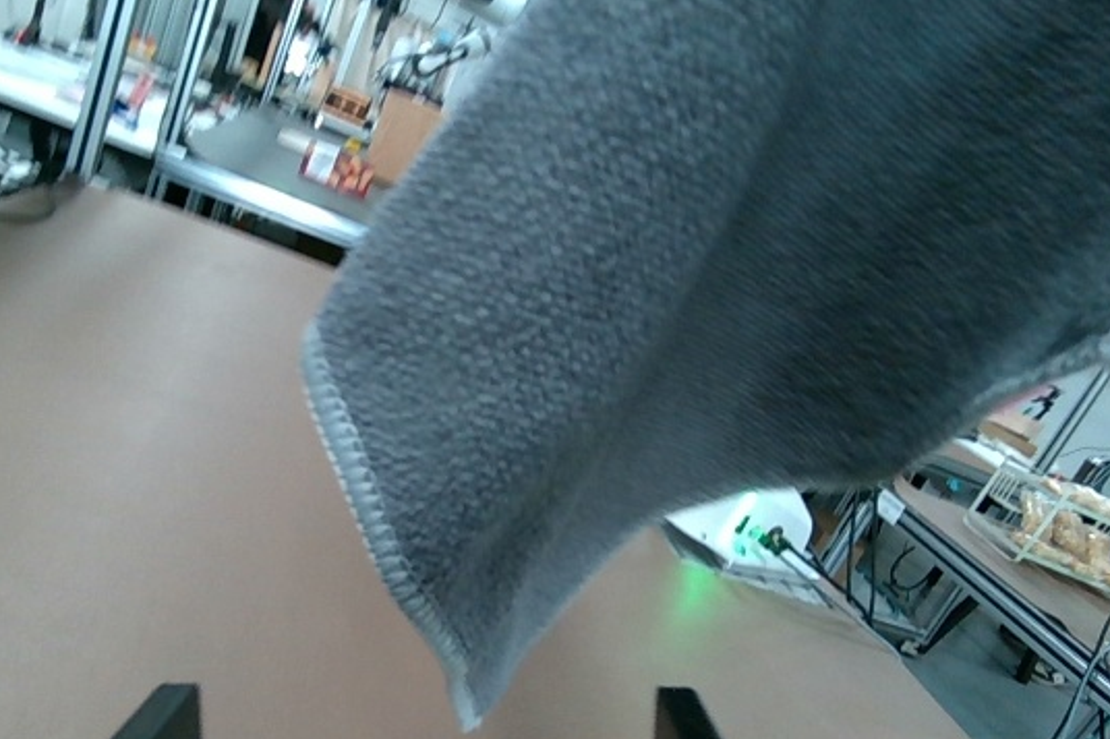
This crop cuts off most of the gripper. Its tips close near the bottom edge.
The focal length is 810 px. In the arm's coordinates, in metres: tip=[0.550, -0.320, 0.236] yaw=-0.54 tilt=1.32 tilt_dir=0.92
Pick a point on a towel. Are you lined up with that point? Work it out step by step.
Towel: at (640, 270)
Spot straight below the gripper: (430, 705)
Error right in the picture ≈ -0.002 m
Error up in the picture ≈ -0.008 m, ignoring height (the point only appears above the landing spot because of the viewpoint)
Picture right, in the arm's axes = (cos(yaw), sin(yaw)) = (cos(-0.54), sin(-0.54)) = (0.858, -0.514)
Picture up, in the arm's axes = (-sin(yaw), cos(yaw)) = (0.514, 0.858)
Move = error right · picture right + error up · picture up = -0.002 · (0.858, -0.514) + (-0.008) · (0.514, 0.858) = (-0.006, -0.006) m
New position = tip + move = (0.550, -0.320) + (-0.006, -0.006) = (0.544, -0.326) m
Distance to move = √((-0.006)² + (-0.006)²) = 0.008 m
Lined up (within 0.02 m)? 0.008 < 0.02, so yes
